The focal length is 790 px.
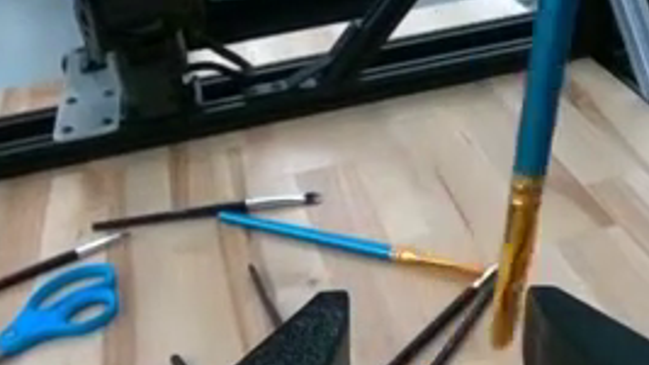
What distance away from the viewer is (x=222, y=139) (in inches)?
24.51

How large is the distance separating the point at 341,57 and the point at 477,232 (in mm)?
212

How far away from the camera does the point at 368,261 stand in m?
0.47

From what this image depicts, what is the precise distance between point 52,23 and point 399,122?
10.053 feet

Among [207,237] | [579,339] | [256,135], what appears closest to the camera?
[579,339]

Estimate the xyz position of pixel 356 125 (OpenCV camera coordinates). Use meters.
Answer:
(0.026, -0.045, 0.615)

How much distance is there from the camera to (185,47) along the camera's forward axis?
61.9 cm

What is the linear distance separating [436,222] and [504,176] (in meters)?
0.07

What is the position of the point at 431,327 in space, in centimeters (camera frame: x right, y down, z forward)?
(5.7, 7.6, 41.1)

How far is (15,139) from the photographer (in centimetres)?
65.1

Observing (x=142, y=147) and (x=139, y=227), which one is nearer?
(x=139, y=227)

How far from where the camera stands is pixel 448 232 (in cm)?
48.5

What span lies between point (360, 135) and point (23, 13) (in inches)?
129.80

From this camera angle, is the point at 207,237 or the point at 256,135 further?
the point at 256,135

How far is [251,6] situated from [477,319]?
2.975 feet

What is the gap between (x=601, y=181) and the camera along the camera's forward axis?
50.8cm

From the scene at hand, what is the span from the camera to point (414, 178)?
0.54 metres

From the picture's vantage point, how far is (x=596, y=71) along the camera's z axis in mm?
638

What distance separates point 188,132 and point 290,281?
0.21 meters

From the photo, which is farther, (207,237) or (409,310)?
(207,237)

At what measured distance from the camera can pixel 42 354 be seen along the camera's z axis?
44.1 cm

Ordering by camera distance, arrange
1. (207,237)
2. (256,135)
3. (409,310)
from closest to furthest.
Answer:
1. (409,310)
2. (207,237)
3. (256,135)

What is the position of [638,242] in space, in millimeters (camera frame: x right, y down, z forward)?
(184, 35, 451)
